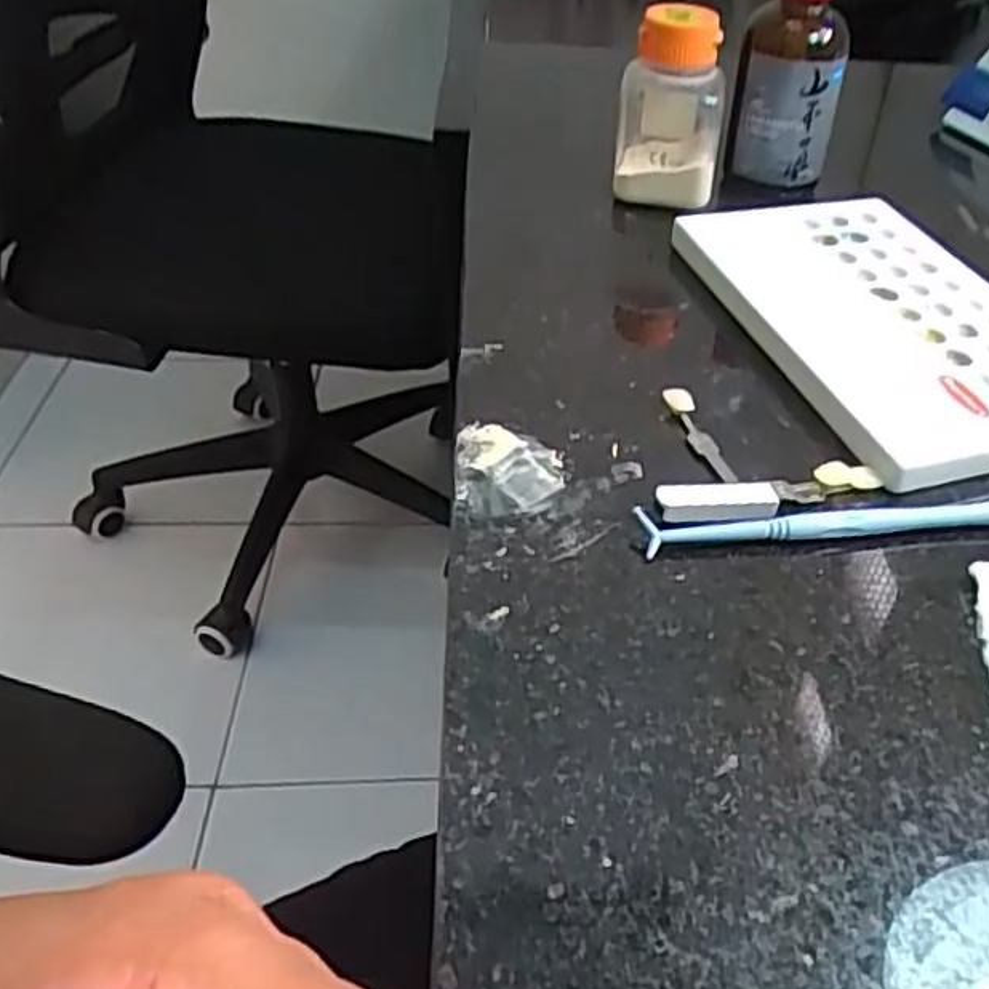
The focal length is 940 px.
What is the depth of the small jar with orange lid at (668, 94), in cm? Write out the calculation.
Edges: (679, 0), (662, 208)
Actual size ≈ 8.5 cm
Apparent size = sqrt((679 - 662)^2 + (208 - 0)^2) = 209 px
Distance = focal length * actual size / apparent size = 940 * 8.5 / 209 = 38.2 cm
